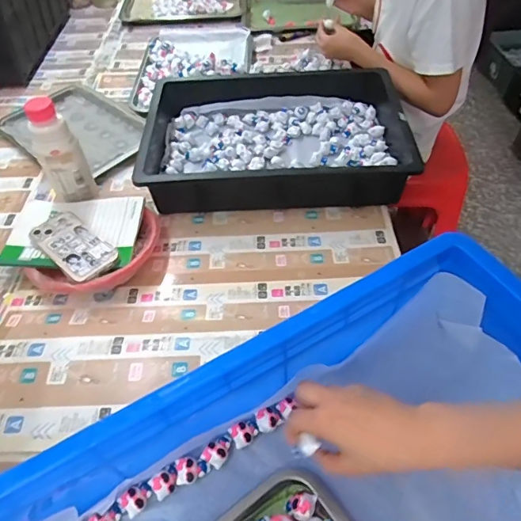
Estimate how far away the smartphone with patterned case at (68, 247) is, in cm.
67.7
